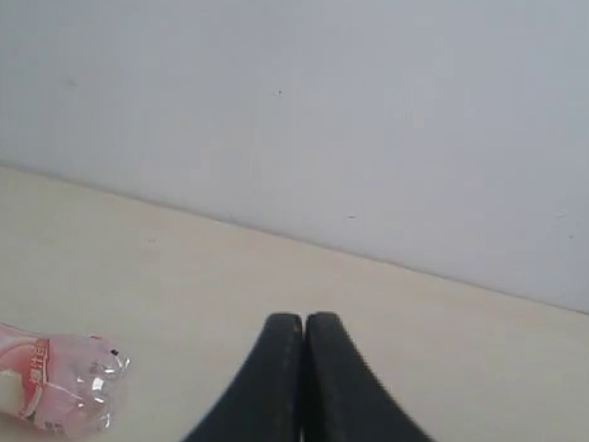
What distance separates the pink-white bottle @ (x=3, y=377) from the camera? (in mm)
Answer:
Around 431 mm
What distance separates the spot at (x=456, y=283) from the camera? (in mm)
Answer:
Around 651 mm
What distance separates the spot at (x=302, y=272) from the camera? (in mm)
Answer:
Around 640 mm
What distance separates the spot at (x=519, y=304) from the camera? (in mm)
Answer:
Around 633 mm
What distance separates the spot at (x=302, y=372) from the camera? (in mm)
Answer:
Around 99 mm
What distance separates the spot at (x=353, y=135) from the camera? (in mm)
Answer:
Around 609 mm
